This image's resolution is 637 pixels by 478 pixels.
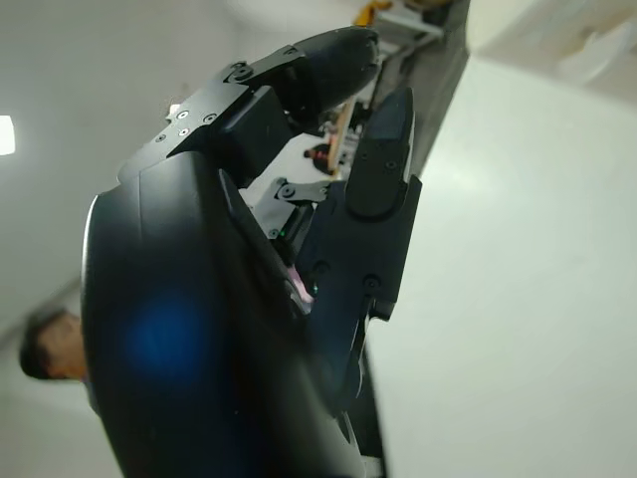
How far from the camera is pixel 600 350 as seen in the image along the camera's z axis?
21.1cm

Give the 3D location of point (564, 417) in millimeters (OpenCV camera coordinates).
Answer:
(201, 147, 227)

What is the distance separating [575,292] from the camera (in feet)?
0.792

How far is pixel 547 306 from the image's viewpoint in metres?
0.266

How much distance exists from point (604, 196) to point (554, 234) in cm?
5.2

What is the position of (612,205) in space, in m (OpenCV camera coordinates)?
(0.234, -0.020, 0.224)

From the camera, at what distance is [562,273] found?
257 mm

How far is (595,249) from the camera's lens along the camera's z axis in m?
0.232

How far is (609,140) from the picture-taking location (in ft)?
0.775

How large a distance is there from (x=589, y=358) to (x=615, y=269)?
70mm

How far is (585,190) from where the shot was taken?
0.250m

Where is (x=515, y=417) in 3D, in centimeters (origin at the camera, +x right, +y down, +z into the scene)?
(19.3, 17.5, 27.5)

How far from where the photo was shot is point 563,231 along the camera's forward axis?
10.40 inches

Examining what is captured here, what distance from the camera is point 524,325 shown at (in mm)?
287
